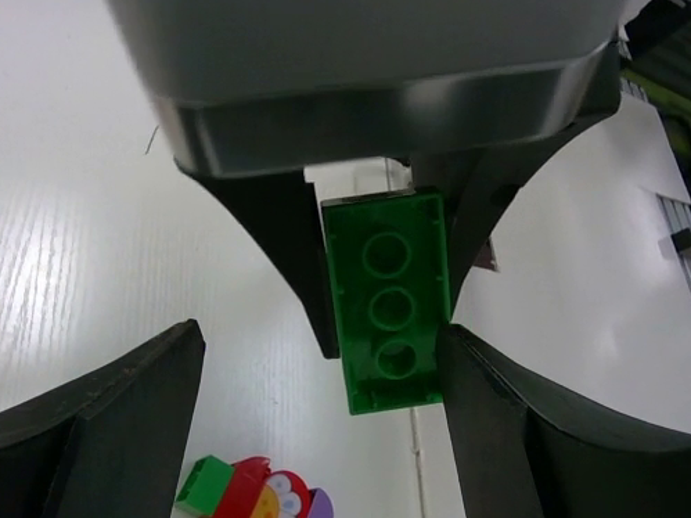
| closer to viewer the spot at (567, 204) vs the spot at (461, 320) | spot at (461, 320) |
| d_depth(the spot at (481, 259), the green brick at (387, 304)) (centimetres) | 42.3 |
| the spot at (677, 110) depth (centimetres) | 320.5 |
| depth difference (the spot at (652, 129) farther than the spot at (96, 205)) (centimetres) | 53.8 |
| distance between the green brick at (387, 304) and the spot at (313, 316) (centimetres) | 2.6 |
